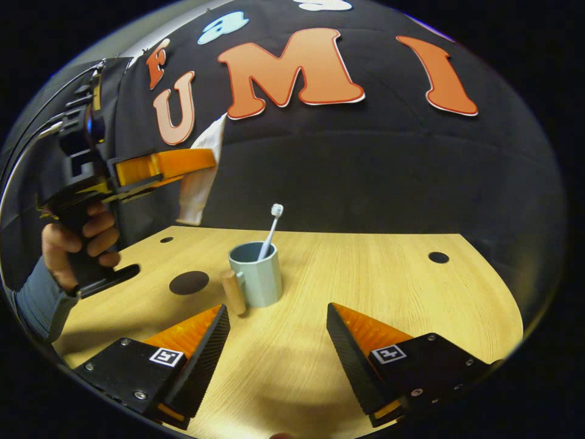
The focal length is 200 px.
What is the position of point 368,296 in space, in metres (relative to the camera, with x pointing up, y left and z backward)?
(-0.142, -0.128, -0.281)

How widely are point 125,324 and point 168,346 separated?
0.286 metres

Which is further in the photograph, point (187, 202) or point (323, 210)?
point (323, 210)

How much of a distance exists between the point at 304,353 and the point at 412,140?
50.2 centimetres

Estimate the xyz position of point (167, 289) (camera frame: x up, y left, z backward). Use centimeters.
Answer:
(-16.1, 24.8, -31.0)

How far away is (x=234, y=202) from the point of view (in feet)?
1.979

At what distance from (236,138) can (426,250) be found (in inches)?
23.74

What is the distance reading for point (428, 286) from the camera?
271mm

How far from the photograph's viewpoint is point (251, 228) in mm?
630

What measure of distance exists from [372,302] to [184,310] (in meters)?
0.312

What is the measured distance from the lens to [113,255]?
12.9 cm

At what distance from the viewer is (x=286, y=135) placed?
1.473 feet

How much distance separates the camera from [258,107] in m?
0.425

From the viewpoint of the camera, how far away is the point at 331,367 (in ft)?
0.519

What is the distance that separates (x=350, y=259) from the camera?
0.404 meters

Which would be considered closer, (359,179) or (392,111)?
(392,111)

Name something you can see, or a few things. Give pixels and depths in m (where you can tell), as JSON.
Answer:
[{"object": "wooden desktop", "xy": [370, 280], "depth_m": 0.322}, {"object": "pale blue cup", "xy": [258, 276], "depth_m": 0.261}, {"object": "white toothbrush", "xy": [272, 228]}, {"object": "grey sleeve", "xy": [46, 302]}, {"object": "dark round coaster", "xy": [189, 282], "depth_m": 0.339}, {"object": "toothpaste tube", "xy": [199, 176], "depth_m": 0.189}]

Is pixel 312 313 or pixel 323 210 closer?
pixel 312 313
